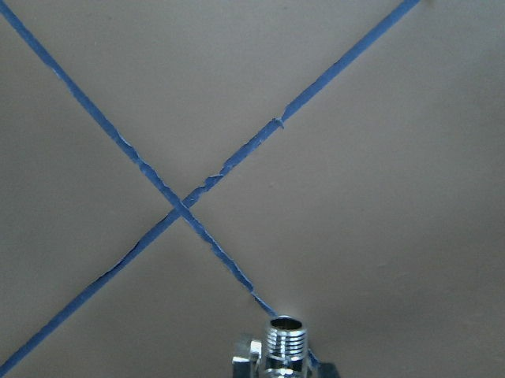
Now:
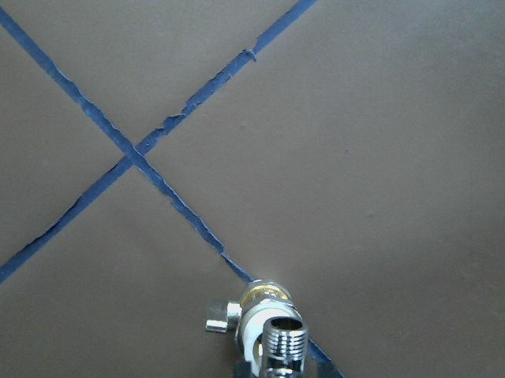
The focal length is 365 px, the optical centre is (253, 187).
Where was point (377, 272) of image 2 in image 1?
[385, 315]
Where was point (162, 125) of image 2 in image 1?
[204, 184]
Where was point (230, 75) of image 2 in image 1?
[261, 141]
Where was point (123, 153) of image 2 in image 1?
[172, 206]
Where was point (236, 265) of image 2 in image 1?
[263, 302]
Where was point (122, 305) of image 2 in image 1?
[171, 328]
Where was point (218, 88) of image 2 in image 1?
[250, 152]
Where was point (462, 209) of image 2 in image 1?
[468, 263]
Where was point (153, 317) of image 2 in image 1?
[195, 340]
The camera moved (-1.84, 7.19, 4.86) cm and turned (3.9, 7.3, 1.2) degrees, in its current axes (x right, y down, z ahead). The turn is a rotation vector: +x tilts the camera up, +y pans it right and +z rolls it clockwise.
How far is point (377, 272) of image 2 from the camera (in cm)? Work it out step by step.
Same point in image 1: (385, 315)
Lens distortion: small
Without the rotation = (385, 315) rotated by (-3.9, -7.3, -1.2) degrees = (340, 336)
Shift in y = 336 - 272 = 64 px
Pixels from centre = 336 - 187 = 149 px
Depth = (focal length × move down - pixels from centre × move ahead) / shift = (365 × 7.19 - 149 × 4.86) / 64 = (2624.35 - 724.14) / 64 = 1900.21 / 64 = 29.7 cm
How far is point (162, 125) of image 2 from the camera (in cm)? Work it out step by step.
Same point in image 1: (204, 184)
Lens distortion: small
Without the rotation = (204, 184) rotated by (-3.9, -7.3, -1.2) degrees = (156, 211)
Shift in y = 211 - 125 = 86 px
Pixels from centre = 211 - 187 = 24 px
Depth = (focal length × move down - pixels from centre × move ahead) / shift = (365 × 7.19 - 24 × 4.86) / 86 = (2624.35 - 116.64) / 86 = 2507.71 / 86 = 29.2 cm
